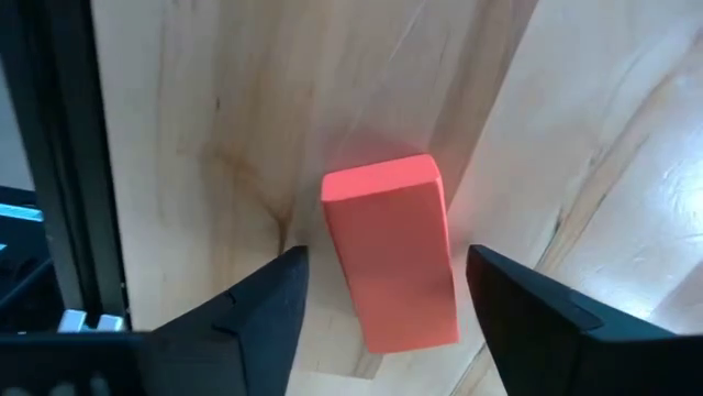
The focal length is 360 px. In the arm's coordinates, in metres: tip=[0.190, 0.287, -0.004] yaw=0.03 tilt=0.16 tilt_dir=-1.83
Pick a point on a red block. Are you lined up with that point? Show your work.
Red block: pixel (381, 197)
Going straight down, the gripper lands at: (392, 259)
Gap right in the picture ≈ -0.004 m
Gap up in the picture ≈ 0.028 m
Picture right, in the arm's axes = (cos(yaw), sin(yaw)) = (cos(0.03), sin(0.03)) = (1.000, 0.030)
Picture up, in the arm's axes = (-sin(yaw), cos(yaw)) = (-0.030, 1.000)
Move = gap right × picture right + gap up × picture up = -0.004 × (1.000, 0.030) + 0.028 × (-0.030, 1.000) = (-0.005, 0.028) m
Goal = tip + move = (0.190, 0.287) + (-0.005, 0.028) = (0.185, 0.315) m
Length of the move = √((-0.005)² + 0.028²) = 0.028 m
Lined up (within 0.02 m)? 0.028 ≥ 0.02, so no
